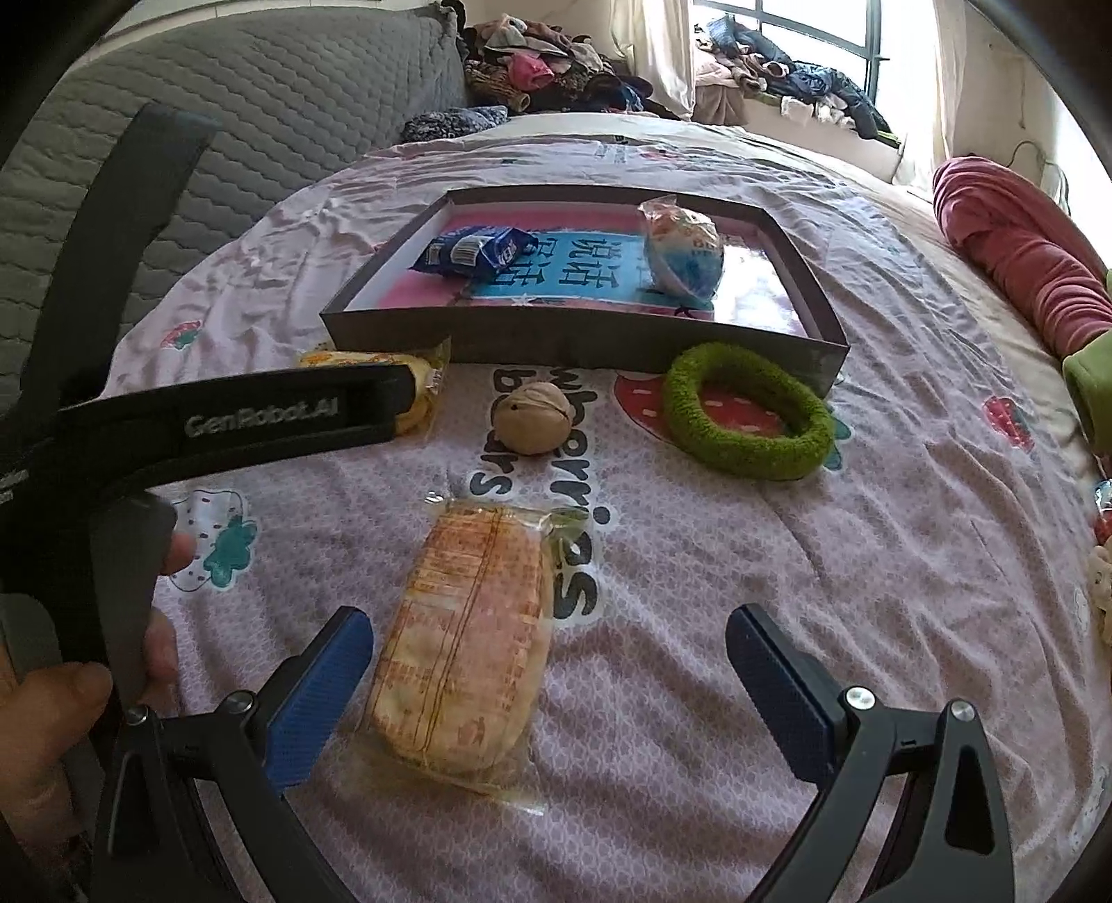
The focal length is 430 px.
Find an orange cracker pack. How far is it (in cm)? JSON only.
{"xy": [461, 638], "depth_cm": 10.5}
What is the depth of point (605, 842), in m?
0.09
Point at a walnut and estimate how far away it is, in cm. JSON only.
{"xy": [533, 416], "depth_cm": 17.4}
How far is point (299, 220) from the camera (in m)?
0.43
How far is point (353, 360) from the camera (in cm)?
19.5
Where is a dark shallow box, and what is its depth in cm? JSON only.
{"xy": [556, 341], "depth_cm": 21.1}
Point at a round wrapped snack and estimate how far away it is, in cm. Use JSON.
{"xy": [685, 251], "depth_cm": 21.6}
